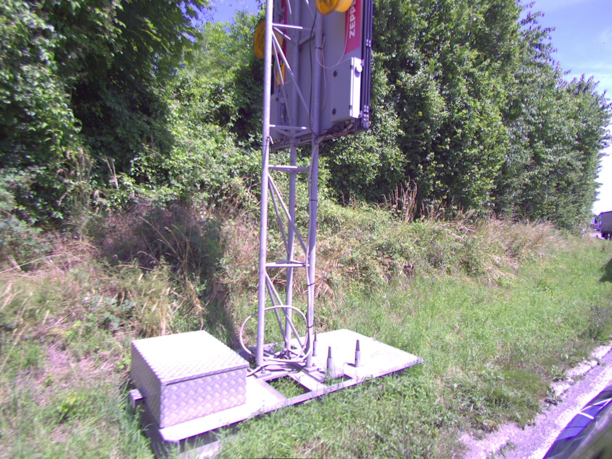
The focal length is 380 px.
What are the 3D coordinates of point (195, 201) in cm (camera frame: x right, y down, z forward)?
(-166, -40, 560)

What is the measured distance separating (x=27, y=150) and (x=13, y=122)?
33 cm

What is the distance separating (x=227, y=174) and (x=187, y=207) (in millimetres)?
895

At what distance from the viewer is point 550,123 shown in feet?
52.1

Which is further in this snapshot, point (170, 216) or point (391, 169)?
point (391, 169)

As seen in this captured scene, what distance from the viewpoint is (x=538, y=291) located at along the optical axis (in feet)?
27.1

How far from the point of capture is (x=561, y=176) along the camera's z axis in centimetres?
1997

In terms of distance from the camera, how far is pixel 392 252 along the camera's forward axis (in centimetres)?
695

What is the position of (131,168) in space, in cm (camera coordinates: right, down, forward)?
(-270, -90, 569)

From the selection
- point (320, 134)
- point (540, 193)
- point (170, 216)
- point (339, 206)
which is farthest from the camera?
point (540, 193)

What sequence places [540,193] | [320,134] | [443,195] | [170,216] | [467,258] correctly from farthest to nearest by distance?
[540,193]
[443,195]
[467,258]
[170,216]
[320,134]

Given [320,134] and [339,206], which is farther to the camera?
[339,206]

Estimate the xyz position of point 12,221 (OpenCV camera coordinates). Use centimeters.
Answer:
(-326, -8, 404)

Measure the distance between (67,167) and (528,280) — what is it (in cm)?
1035

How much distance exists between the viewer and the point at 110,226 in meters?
5.14

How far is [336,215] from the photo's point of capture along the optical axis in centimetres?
740

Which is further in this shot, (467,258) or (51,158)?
(467,258)

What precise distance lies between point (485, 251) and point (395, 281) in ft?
11.4

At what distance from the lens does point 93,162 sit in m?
5.07

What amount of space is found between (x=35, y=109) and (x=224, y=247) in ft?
8.67

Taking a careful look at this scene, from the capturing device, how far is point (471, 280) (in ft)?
27.5

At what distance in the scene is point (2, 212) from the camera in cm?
395

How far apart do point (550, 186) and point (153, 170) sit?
20.3 m
